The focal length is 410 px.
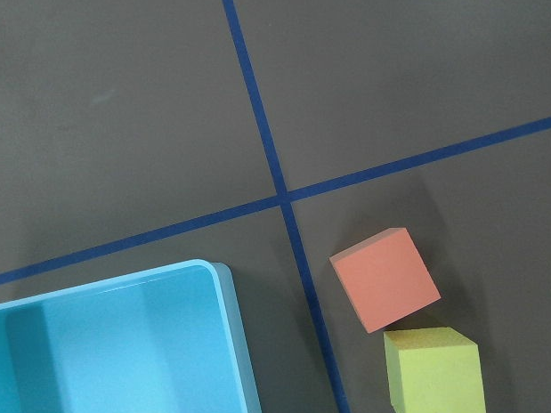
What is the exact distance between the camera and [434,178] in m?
0.376

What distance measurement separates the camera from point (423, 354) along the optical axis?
12.27 inches

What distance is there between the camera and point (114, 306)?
15.06 inches

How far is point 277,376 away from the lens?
0.375 metres

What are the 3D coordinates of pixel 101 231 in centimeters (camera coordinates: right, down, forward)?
(-16.5, 2.4, 39.0)

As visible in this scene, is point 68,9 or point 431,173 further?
point 68,9

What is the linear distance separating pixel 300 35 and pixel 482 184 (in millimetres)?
218

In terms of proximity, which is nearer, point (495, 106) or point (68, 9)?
point (495, 106)

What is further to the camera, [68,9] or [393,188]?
[68,9]

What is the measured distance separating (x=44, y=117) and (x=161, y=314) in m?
0.221

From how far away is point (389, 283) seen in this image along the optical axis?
0.316 m

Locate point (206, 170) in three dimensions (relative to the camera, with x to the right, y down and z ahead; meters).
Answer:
(-0.065, -0.034, 0.388)

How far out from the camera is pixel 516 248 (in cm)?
36.9

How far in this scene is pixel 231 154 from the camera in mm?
387

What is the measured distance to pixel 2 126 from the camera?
1.315 feet

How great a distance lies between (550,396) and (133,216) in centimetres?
40.9

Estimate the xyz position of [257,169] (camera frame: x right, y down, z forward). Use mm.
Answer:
(-17, -34, 385)

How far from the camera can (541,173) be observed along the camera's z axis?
0.372 meters

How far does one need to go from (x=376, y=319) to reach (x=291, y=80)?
225mm

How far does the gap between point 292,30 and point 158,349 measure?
0.322 m

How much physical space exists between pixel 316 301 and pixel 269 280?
0.153 feet
